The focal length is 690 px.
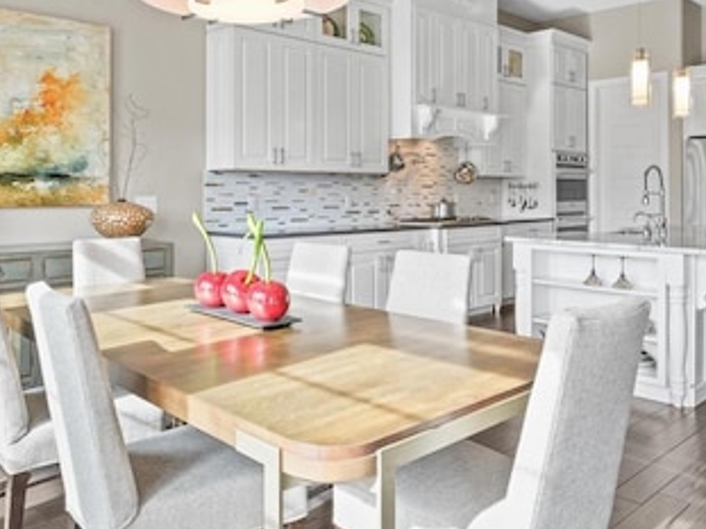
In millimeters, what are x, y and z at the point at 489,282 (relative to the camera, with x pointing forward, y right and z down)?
(6326, 1177, 134)

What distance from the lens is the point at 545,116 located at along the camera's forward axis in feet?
22.8

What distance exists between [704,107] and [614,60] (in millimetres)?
985

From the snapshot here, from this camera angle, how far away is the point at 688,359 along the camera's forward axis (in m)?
3.84

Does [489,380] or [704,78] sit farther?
[704,78]

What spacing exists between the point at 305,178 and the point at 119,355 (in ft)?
12.0

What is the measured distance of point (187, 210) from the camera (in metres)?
4.52

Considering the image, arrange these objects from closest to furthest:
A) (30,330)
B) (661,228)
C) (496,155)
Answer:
(30,330), (661,228), (496,155)

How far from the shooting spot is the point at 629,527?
8.35 ft

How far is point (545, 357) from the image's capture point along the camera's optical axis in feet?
4.41

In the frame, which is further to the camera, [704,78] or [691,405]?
[704,78]

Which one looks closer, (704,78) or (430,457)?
(430,457)

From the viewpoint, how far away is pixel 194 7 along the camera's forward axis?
2017mm

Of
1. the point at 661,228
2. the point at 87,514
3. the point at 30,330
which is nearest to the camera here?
the point at 87,514

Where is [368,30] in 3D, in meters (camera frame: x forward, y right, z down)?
(5.46, 0.12, -1.89)

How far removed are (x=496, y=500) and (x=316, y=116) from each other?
385 centimetres

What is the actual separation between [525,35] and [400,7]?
193cm

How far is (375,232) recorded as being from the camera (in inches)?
207

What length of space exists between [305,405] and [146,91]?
10.9 ft

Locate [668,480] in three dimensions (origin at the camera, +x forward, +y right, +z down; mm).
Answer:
(2952, 1219, 827)

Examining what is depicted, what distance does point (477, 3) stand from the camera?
6099 millimetres

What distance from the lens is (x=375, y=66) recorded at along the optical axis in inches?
216

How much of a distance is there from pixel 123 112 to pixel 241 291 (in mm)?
2341
